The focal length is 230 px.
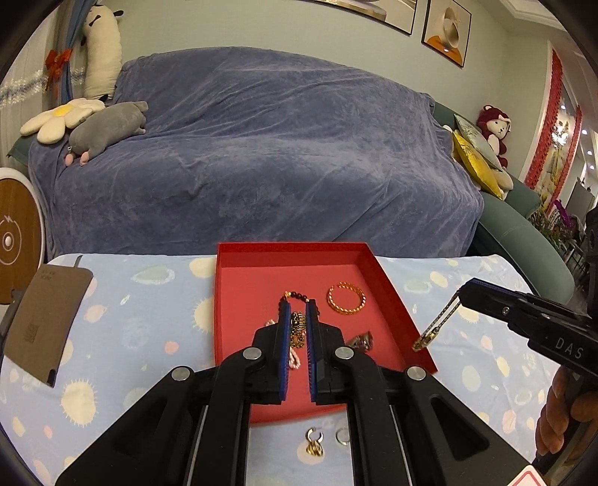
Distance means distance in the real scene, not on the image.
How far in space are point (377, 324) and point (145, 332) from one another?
32.0 cm

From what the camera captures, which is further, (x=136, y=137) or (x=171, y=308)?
(x=136, y=137)

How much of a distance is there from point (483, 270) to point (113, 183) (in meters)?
1.176

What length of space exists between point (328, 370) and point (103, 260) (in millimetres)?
424

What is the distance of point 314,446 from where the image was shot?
176 millimetres

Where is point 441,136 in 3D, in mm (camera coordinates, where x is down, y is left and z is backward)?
(-766, -935, -1192)

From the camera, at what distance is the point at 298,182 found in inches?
29.35

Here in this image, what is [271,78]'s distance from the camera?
35.23 inches

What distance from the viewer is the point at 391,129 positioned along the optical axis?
3.624 ft

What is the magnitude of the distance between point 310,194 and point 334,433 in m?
0.695

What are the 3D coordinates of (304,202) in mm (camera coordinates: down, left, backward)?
(-166, -13, -773)

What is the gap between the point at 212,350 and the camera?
0.803 feet

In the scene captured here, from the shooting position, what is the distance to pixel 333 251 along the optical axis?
14.75 inches

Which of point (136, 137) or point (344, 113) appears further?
point (344, 113)

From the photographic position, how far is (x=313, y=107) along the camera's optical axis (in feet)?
3.198

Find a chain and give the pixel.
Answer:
(297, 329)

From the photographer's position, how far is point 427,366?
0.746 ft

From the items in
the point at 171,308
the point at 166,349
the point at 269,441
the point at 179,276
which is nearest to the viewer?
the point at 269,441
